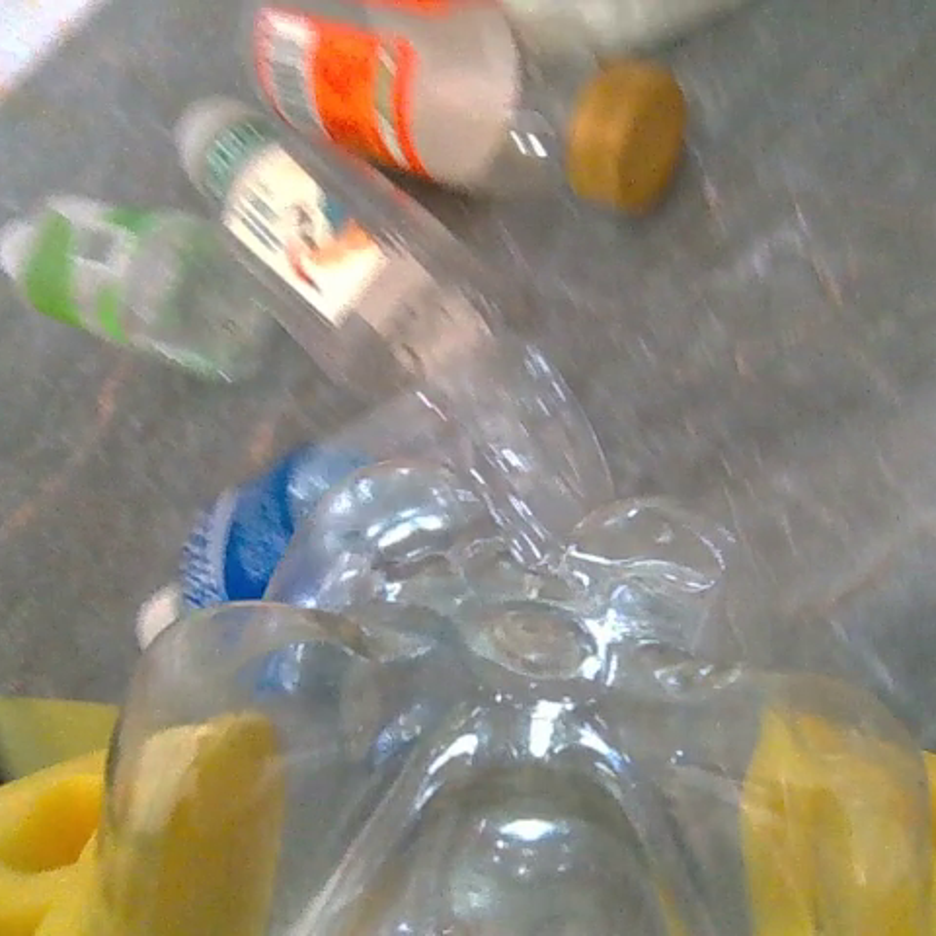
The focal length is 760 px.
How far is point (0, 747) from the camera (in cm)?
12.7
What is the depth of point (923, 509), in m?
0.190
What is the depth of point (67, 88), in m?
0.462
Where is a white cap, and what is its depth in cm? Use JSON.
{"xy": [211, 116], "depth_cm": 29.8}
